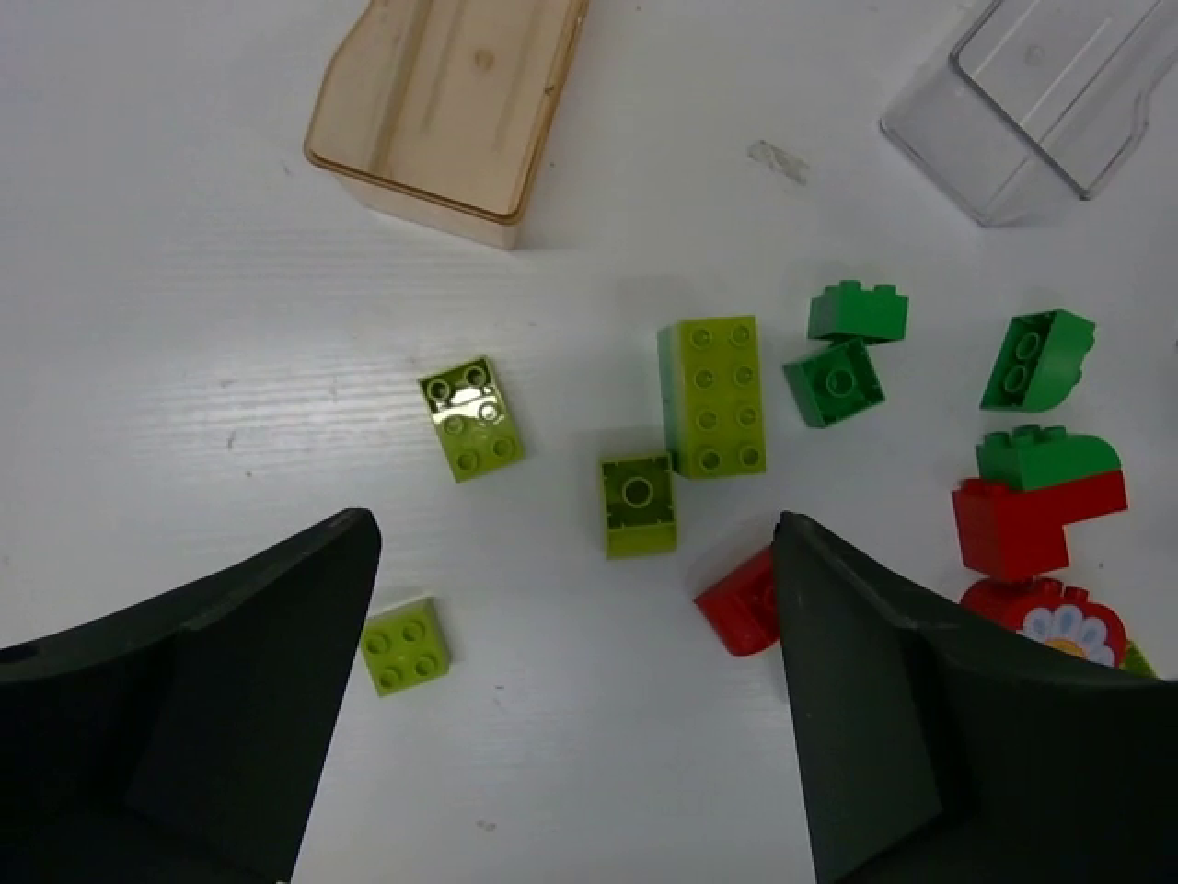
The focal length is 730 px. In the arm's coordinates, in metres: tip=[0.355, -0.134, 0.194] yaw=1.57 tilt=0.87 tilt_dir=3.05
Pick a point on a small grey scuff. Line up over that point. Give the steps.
Small grey scuff: pixel (779, 161)
Where the gripper would land: (535, 477)
Offset right in the picture ≈ 0.112 m
Offset up in the picture ≈ 0.146 m
Picture right, in the arm's axes = (cos(yaw), sin(yaw)) = (cos(1.57), sin(1.57)) = (0.001, 1.000)
Picture up, in the arm's axes = (-sin(yaw), cos(yaw)) = (-1.000, 0.001)
Move = offset right · picture right + offset up · picture up = 0.112 · (0.001, 1.000) + 0.146 · (-1.000, 0.001) = (-0.146, 0.112) m
Target = tip + move = (0.355, -0.134) + (-0.146, 0.112) = (0.209, -0.022) m
Length of the move = √((-0.146)² + 0.112²) = 0.184 m
Lined up before moving (within 0.02 m)? 0.184 ≥ 0.02, so no
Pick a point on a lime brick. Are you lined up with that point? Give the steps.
Lime brick: pixel (709, 358)
Where the gripper would land: (535, 477)
Offset right in the picture ≈ 0.067 m
Offset up in the picture ≈ 0.050 m
Picture right, in the arm's axes = (cos(yaw), sin(yaw)) = (cos(1.57), sin(1.57)) = (0.001, 1.000)
Picture up, in the arm's axes = (-sin(yaw), cos(yaw)) = (-1.000, 0.001)
Move = offset right · picture right + offset up · picture up = 0.067 · (0.001, 1.000) + 0.050 · (-1.000, 0.001) = (-0.050, 0.067) m
Target = tip + move = (0.355, -0.134) + (-0.050, 0.067) = (0.305, -0.067) m
Length of the move = √((-0.050)² + 0.067²) = 0.084 m
Lined up (within 0.02 m)? 0.084 ≥ 0.02, so no
